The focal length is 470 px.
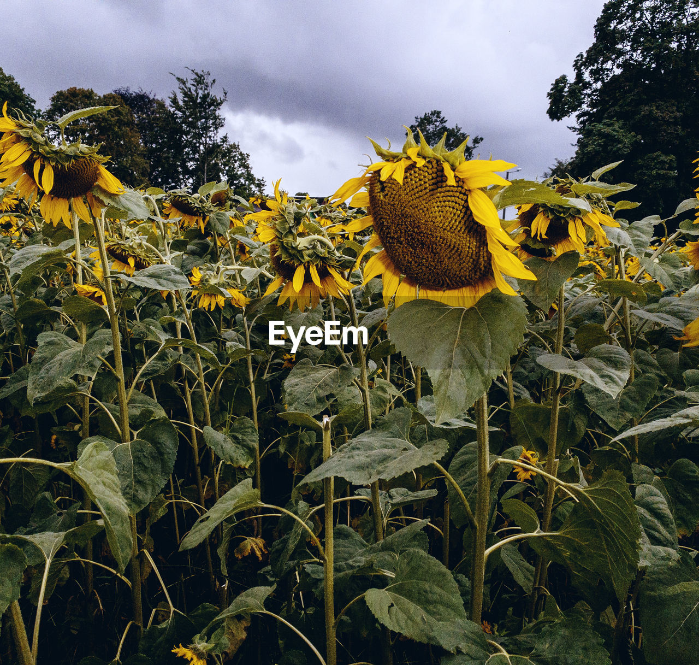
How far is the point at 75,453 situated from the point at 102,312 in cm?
86

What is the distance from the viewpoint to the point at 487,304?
31.8 inches

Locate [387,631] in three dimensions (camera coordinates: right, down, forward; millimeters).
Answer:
(102, 791, 1242)

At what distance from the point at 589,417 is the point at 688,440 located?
27cm

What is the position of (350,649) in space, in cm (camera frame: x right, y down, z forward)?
(0, 103, 153)

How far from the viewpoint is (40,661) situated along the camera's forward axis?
5.61 feet

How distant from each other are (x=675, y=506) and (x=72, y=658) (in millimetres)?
2038

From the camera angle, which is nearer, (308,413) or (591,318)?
(308,413)

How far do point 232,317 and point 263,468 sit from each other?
908 millimetres

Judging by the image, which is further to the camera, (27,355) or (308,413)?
(27,355)

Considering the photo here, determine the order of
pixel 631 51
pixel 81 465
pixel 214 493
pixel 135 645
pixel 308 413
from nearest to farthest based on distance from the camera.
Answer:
pixel 81 465
pixel 308 413
pixel 135 645
pixel 214 493
pixel 631 51

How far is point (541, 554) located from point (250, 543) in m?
1.06

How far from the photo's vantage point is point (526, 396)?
1927 mm

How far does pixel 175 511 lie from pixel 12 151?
57.3 inches

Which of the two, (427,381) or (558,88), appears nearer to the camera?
(427,381)

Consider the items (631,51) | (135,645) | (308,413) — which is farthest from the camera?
(631,51)

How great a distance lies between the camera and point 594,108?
2250 cm

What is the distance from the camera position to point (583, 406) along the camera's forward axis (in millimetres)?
1355

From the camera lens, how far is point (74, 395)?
1542mm

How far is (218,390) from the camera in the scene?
2021 mm

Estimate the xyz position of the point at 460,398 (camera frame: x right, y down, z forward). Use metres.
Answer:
(0.17, 0.10, 0.70)

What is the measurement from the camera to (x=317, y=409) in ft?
4.24

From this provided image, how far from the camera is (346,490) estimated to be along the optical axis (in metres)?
2.15
